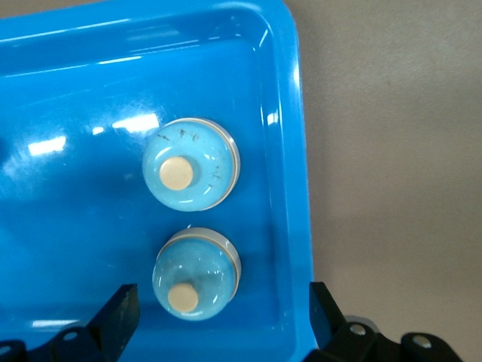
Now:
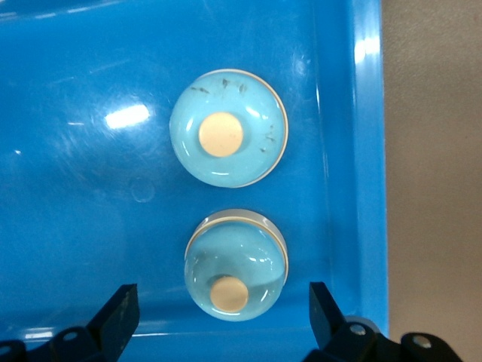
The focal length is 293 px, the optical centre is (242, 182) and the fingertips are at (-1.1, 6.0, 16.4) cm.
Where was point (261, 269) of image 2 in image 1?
[211, 277]
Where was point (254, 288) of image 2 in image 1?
[204, 292]
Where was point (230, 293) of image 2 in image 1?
[184, 297]
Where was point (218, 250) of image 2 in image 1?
[177, 261]
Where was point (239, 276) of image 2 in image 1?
[192, 283]
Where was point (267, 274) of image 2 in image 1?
[216, 281]
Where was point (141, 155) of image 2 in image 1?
[123, 180]
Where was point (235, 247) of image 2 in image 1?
[190, 259]
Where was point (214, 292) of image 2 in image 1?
[172, 296]
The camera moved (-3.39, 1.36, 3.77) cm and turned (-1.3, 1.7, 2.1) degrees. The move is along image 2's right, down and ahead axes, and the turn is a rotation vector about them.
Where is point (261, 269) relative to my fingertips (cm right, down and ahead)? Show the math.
Same point in image 1: (211, 277)
Lens distortion: small
Corrected for the turn = (211, 277) rotated by (1.3, -1.7, -2.1) degrees = (206, 271)
Disparity in x = 206 − 261 = -55 px
Pixels from centre = 206 − 242 = -36 px
Depth = (focal length × move right − pixels from centre × move ahead) / disparity = (293 × (-3.39) − (-36) × 3.77) / (-55) = (-993.27 − (-135.72)) / (-55) = -857.55 / (-55) = 15.6 cm
Right of the camera = (x − centre x) × depth / focal length = (261 − 242) × 15.6 / 293 = 1.0 cm
Down from the camera = (y − centre y) × depth / focal length = (269 − 182) × 15.6 / 293 = 4.6 cm
From the fingertips = (right, down, depth) − fingertips = (1.0, 4.6, 15.6) − (-1.1, 6.0, 16.4) = (2.1, -1.4, -0.8) cm
Is that point where the fingertips would close? maybe
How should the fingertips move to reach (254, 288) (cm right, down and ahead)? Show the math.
Same point in image 1: (204, 292)
Lens distortion: small
Corrected for the turn = (204, 292) rotated by (1.3, -1.7, -2.1) degrees = (199, 286)
Disparity in x = 199 − 254 = -55 px
Pixels from centre = 199 − 242 = -43 px
Depth = (focal length × move right − pixels from centre × move ahead) / disparity = (293 × (-3.39) − (-43) × 3.77) / (-55) = (-993.27 − (-162.11)) / (-55) = -831.16 / (-55) = 15.1 cm
Right of the camera = (x − centre x) × depth / focal length = (254 − 242) × 15.1 / 293 = 0.6 cm
Down from the camera = (y − centre y) × depth / focal length = (288 − 182) × 15.1 / 293 = 5.5 cm
From the fingertips = (right, down, depth) − fingertips = (0.6, 5.5, 15.1) − (-1.1, 6.0, 16.4) = (1.7, -0.5, -1.3) cm
Is that point where the fingertips would close? yes
